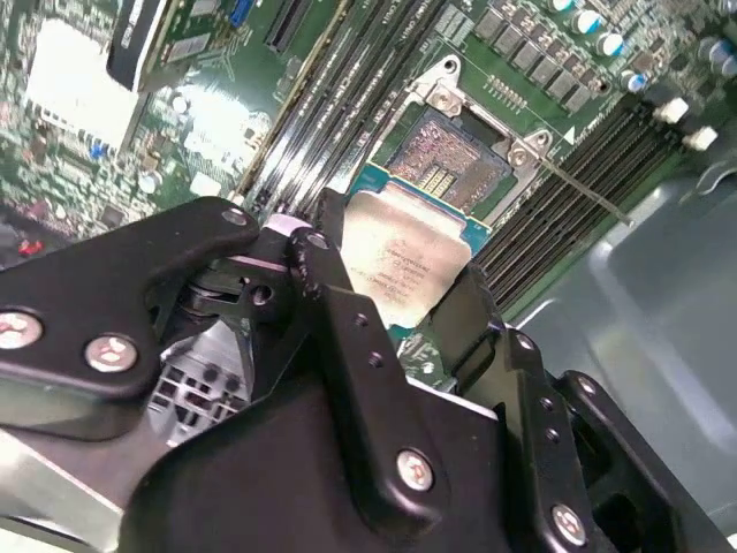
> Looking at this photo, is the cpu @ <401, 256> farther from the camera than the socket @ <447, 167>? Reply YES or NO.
NO.
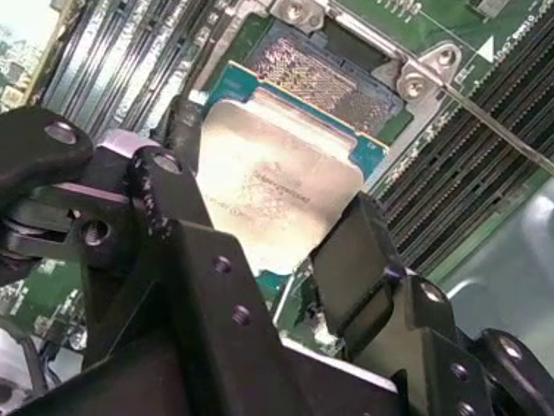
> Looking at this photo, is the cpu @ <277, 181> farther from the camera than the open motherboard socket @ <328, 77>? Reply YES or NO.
NO.
